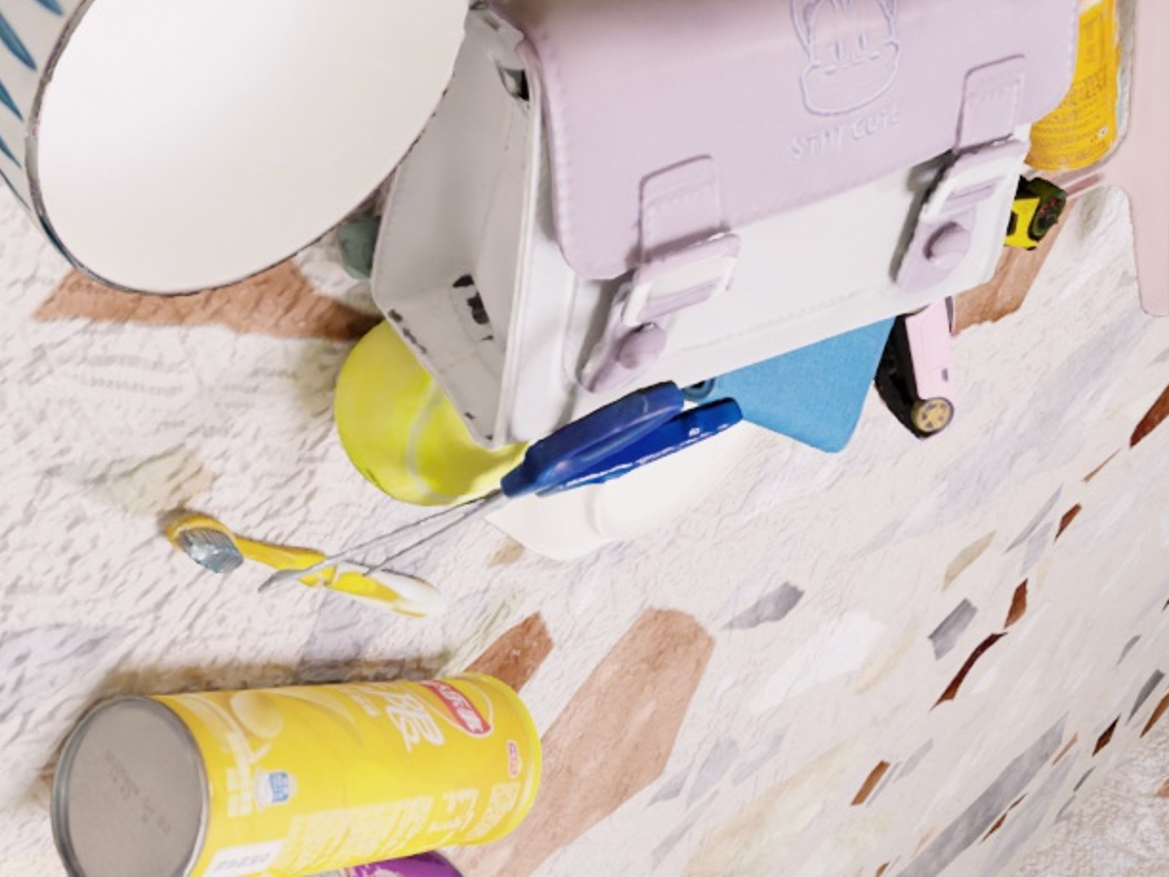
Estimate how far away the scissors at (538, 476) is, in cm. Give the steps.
Edge pixels: (264, 589), (697, 406)
True span parallel to the image plane ≈ 14.4 cm
Span in pixels = √((697 − 264)² + (589 − 406)²) = 470 px
Focal length ≈ 1750 px
Distance = focal length × true span ÷ span in pixels = 1750 × 14.4 ÷ 470 = 53.6 cm
